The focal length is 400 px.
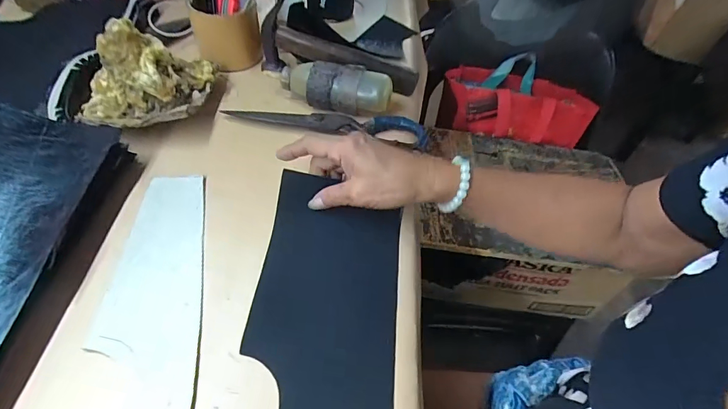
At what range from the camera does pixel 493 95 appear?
725 millimetres

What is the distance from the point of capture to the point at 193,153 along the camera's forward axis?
423 millimetres

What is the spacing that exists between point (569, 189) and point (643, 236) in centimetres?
6.5

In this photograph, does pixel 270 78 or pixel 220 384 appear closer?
pixel 220 384

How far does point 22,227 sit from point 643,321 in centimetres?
42.6

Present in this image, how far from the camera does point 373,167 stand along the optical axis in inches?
12.83

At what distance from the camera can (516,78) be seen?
79.1 cm

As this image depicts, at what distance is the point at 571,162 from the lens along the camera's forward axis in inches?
27.97

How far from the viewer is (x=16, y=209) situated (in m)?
0.324

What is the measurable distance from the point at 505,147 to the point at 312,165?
1.517ft

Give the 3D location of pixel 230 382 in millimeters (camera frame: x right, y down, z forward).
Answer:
(-95, 127, 286)

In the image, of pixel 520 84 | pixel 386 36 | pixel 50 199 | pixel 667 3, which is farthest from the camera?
pixel 667 3

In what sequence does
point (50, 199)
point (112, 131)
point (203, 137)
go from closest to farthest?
point (50, 199) < point (112, 131) < point (203, 137)

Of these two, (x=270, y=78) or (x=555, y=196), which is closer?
(x=555, y=196)

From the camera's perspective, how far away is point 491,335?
2.614 feet

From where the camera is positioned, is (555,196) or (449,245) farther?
(449,245)

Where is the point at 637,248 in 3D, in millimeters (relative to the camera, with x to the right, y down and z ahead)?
(223, 36, 328)

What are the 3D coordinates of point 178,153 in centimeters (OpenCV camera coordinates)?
(-19.4, -5.4, 42.0)

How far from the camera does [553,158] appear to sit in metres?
0.713

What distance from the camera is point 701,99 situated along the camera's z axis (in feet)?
4.795

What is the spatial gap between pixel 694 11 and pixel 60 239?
1.777 metres

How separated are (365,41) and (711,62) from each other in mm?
1485

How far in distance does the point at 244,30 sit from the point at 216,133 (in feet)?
0.437
